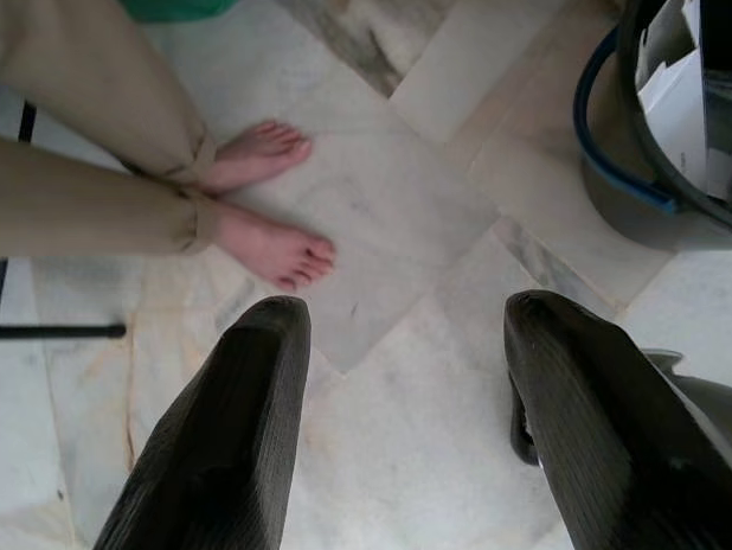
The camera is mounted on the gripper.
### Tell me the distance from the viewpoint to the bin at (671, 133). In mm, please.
That's 365 mm.

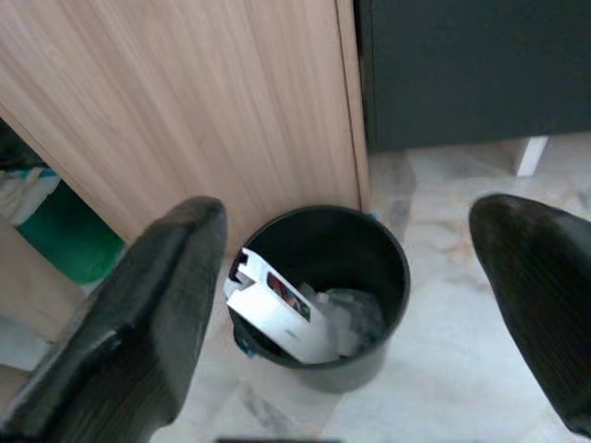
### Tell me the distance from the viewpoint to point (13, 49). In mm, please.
That's 510 mm.

